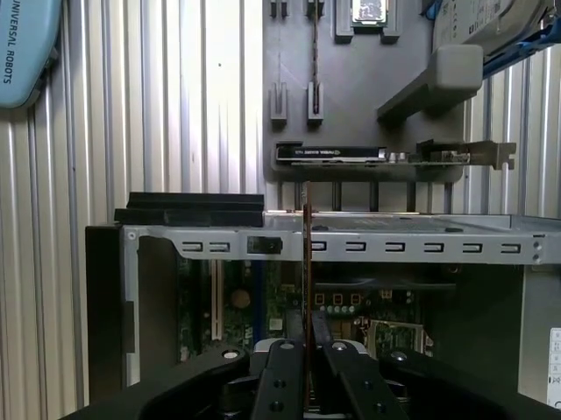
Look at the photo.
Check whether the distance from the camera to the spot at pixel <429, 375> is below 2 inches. no
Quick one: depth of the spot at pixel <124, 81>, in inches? approximately 13.8 inches
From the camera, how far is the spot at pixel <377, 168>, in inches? approximately 14.0 inches
